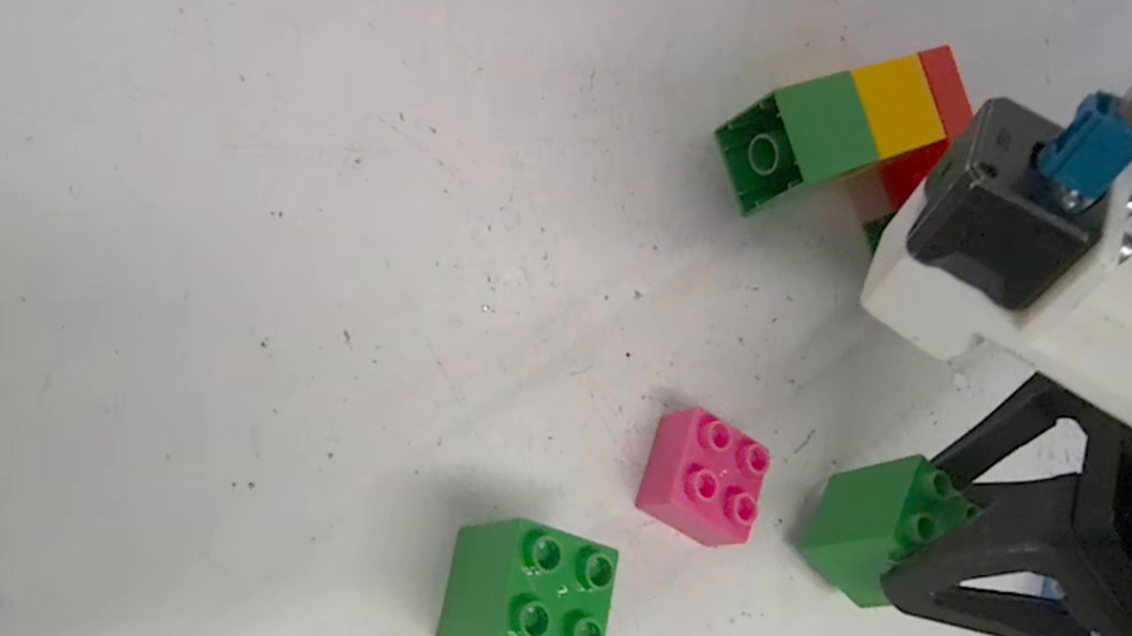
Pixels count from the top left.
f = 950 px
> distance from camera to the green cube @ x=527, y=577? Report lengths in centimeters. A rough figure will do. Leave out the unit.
24
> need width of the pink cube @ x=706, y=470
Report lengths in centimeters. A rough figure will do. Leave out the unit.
4
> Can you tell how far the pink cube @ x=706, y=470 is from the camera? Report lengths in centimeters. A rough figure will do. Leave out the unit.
29
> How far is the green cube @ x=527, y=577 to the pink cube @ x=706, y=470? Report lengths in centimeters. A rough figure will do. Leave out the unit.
8
